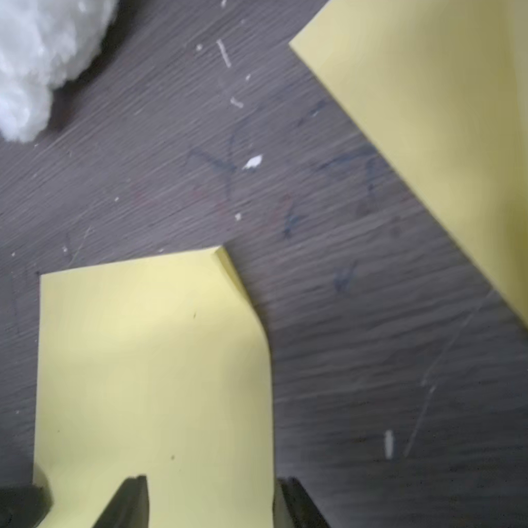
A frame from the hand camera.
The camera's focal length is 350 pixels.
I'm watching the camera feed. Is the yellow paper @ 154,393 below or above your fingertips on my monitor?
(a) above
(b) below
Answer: a
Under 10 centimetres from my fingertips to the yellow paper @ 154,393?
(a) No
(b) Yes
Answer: b
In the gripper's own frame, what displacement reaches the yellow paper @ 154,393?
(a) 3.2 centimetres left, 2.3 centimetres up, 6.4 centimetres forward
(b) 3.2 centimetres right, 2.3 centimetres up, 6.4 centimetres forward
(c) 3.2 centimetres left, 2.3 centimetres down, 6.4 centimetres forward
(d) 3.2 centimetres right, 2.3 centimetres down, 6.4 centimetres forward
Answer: c
